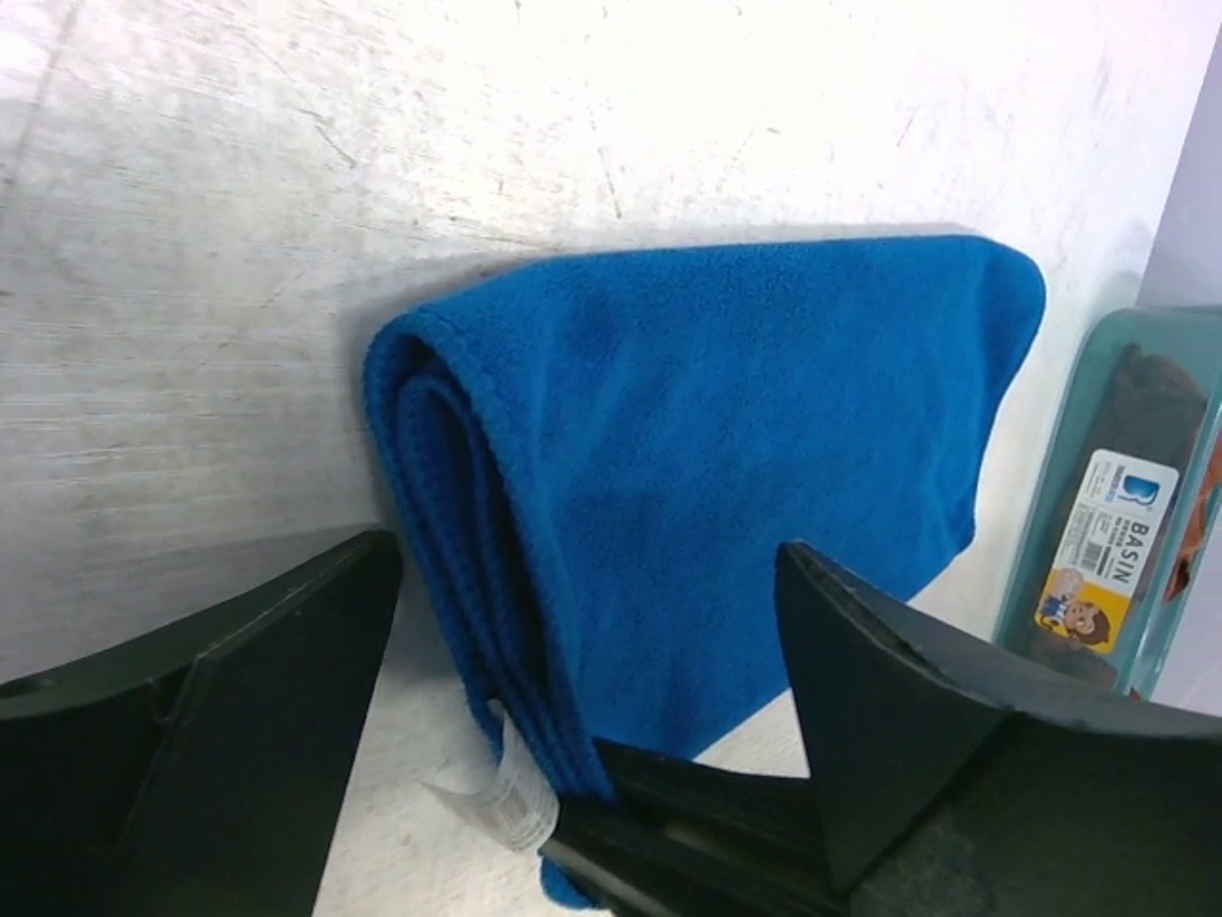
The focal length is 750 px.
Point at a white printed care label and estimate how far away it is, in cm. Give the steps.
Location: (516, 810)
Endpoints: (474, 826), (533, 758)
Span in the image = sqrt((533 - 474)^2 + (826 - 758)^2) = 90 px
True span ≈ 1.9 cm
Depth = focal length * true span / span in the image = 750 * 1.9 / 90 = 15.8 cm
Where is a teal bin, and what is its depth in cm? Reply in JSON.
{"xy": [1127, 497], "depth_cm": 47.0}
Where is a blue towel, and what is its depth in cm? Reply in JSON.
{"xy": [608, 430], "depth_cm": 16.8}
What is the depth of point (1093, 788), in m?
0.05
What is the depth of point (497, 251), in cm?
15.2
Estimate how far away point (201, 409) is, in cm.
12.0
